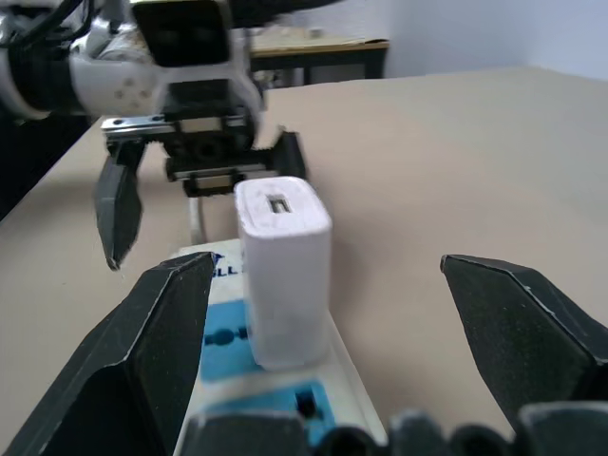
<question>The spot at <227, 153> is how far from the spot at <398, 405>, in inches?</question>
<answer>5.8</answer>
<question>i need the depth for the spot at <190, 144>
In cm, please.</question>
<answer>19.4</answer>
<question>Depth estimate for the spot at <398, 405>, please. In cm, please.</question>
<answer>13.3</answer>
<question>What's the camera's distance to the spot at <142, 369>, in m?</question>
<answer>0.060</answer>
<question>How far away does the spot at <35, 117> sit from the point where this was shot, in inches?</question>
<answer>11.4</answer>
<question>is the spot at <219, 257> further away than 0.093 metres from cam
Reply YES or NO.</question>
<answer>YES</answer>
